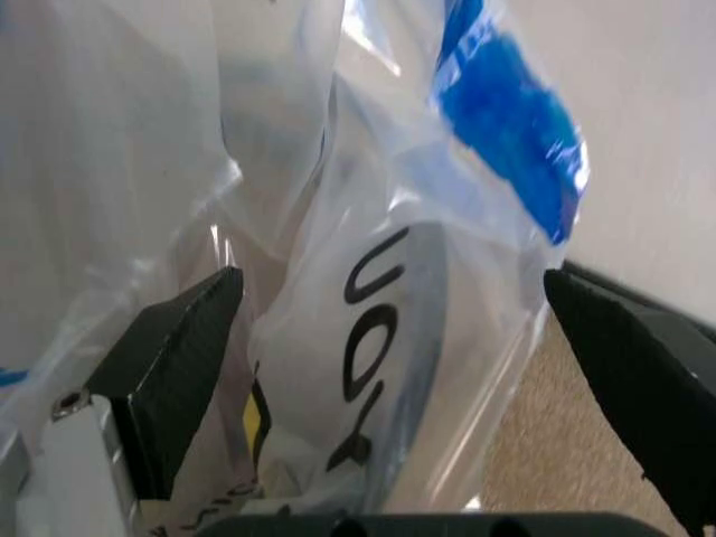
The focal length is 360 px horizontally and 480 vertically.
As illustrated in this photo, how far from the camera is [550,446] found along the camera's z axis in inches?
14.54

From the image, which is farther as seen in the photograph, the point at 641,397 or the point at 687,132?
the point at 687,132

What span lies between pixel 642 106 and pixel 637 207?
0.255 ft

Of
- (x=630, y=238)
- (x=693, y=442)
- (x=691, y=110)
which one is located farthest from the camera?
(x=630, y=238)

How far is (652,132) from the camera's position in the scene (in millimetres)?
318

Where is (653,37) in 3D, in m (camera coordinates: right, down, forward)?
(0.239, -0.138, 0.288)

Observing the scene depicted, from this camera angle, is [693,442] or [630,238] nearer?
[693,442]

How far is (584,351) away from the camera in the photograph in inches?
4.04

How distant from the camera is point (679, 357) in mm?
75

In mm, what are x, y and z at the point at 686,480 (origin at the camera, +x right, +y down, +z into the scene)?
(67, 32, 73)

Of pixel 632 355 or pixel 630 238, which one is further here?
pixel 630 238

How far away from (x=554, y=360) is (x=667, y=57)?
24.4 cm

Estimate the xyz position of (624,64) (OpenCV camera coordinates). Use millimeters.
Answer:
(230, -130, 306)

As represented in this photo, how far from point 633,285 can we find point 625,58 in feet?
0.62

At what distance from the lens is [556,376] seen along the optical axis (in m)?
0.41

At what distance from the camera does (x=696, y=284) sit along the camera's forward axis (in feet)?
1.18

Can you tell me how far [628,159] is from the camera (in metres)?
0.34

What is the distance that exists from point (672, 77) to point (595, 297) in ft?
0.99

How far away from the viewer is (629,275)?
393mm

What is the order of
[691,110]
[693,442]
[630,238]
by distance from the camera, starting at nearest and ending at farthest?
[693,442] < [691,110] < [630,238]

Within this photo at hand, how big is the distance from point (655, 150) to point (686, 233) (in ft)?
0.24

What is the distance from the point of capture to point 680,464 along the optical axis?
0.07m

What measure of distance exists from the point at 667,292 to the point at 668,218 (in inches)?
2.80
